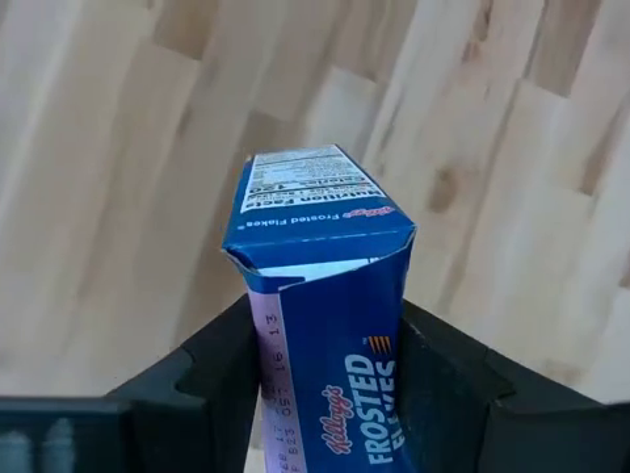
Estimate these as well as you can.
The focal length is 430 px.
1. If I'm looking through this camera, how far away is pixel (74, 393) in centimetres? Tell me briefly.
Somewhere near 28.7 cm.
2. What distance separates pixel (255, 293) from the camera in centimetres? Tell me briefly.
It's about 8.4 cm away.
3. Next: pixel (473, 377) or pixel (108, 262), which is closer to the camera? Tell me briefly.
Pixel (473, 377) is nearer the lens.
